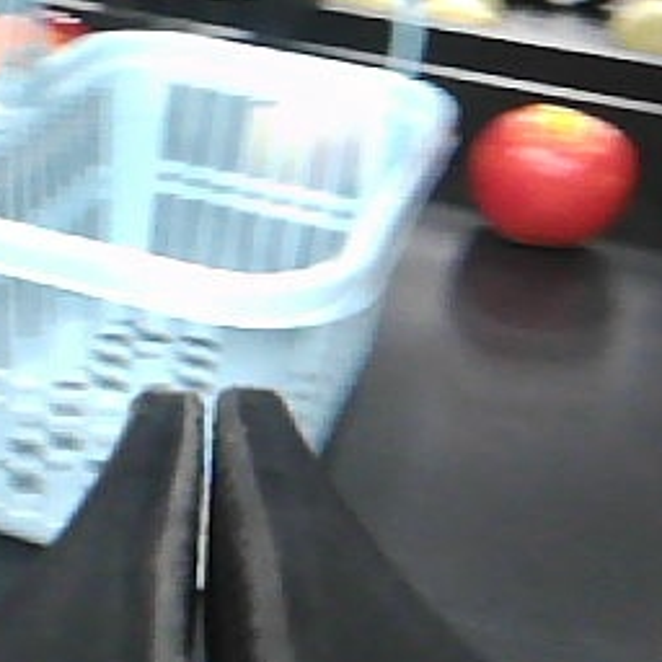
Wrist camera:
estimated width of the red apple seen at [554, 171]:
10.9 cm
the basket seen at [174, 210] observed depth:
72.4 cm
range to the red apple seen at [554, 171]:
81.8 cm
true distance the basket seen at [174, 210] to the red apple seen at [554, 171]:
25.9 cm
